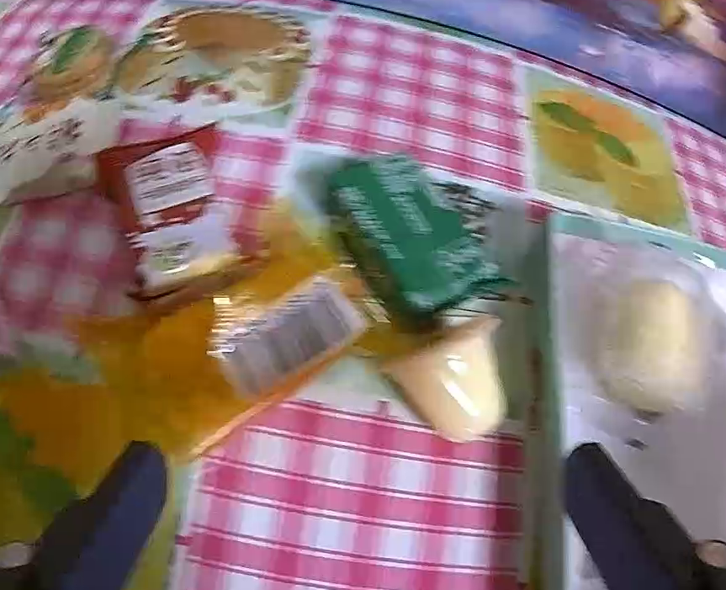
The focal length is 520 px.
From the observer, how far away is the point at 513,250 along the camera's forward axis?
0.776ft

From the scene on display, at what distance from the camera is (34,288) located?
0.624 feet

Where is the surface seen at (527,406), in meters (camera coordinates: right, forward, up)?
(0.068, 0.202, -0.046)

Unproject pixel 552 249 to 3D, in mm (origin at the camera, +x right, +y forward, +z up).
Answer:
(77, 201, 19)

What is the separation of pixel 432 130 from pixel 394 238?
0.095 m

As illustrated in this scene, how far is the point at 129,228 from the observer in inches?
7.16

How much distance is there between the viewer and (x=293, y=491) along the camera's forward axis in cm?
17.3

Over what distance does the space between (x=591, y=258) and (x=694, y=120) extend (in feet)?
0.749

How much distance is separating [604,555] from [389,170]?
6.66 inches

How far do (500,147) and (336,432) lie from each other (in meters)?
0.175

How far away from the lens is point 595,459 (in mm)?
96

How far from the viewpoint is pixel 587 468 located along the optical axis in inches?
3.74

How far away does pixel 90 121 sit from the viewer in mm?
211

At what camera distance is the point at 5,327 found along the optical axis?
167 mm

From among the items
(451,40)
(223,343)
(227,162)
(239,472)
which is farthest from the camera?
(451,40)

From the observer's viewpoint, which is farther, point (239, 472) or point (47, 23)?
point (47, 23)

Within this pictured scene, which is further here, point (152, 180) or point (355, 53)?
point (355, 53)

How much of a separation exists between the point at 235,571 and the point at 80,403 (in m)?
0.086

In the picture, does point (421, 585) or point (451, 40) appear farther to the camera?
point (451, 40)

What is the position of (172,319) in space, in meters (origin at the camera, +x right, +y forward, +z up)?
(-0.056, 0.145, -0.007)

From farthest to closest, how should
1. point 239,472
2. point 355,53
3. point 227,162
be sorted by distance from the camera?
1. point 355,53
2. point 227,162
3. point 239,472

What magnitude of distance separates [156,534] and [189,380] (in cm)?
6.5

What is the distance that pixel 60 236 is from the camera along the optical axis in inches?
7.99
